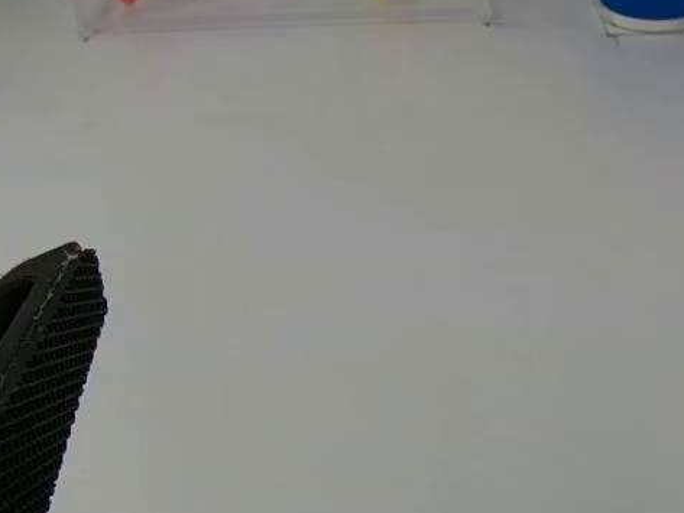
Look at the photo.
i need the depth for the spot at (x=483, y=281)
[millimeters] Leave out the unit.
340
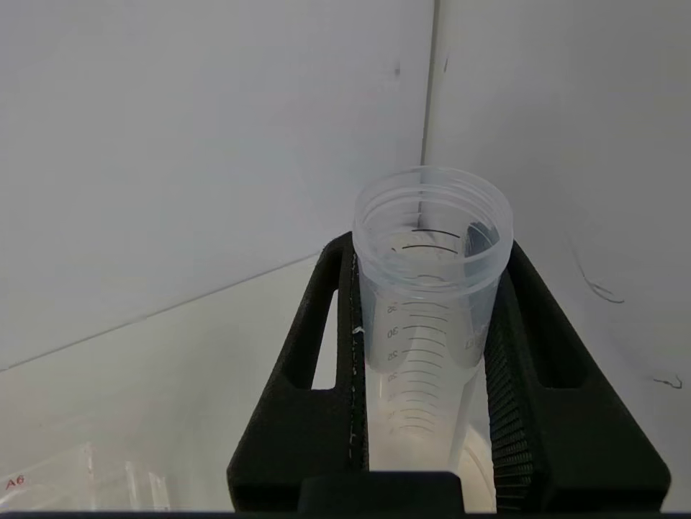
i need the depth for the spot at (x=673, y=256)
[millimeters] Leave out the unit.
134
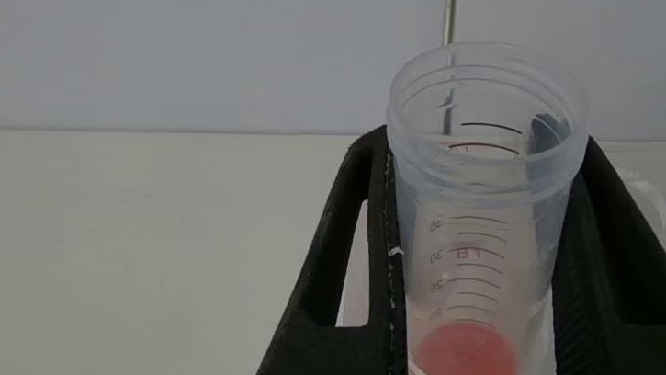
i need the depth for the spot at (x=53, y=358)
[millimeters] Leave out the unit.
200
